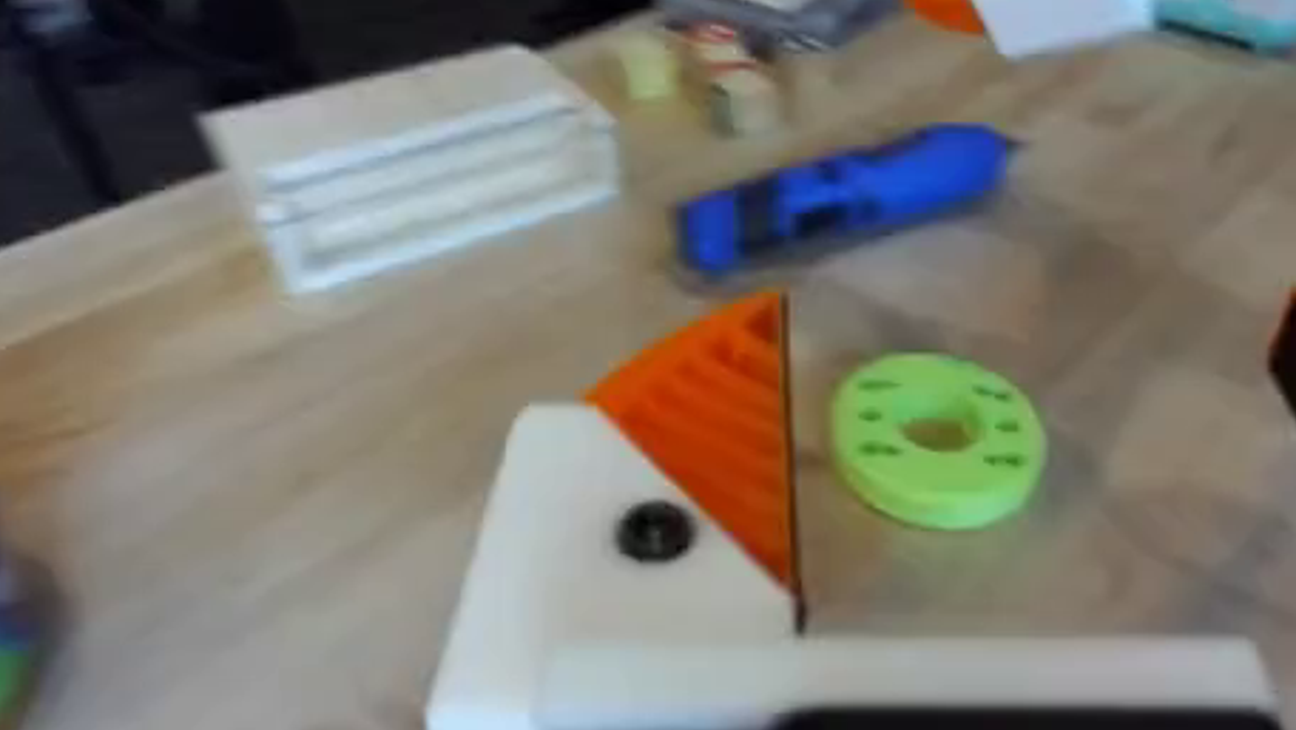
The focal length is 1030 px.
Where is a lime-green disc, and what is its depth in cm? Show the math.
Pixel: (936, 427)
Edges: (834, 443), (1044, 443)
Apparent size = 1044 - 834 = 210 px
True size ≈ 8.8 cm
Distance from the camera = focal length × true size / apparent size = 1030 × 8.8 / 210 = 43.2 cm
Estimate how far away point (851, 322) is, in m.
0.517
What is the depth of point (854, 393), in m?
0.447
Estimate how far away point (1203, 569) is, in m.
0.403
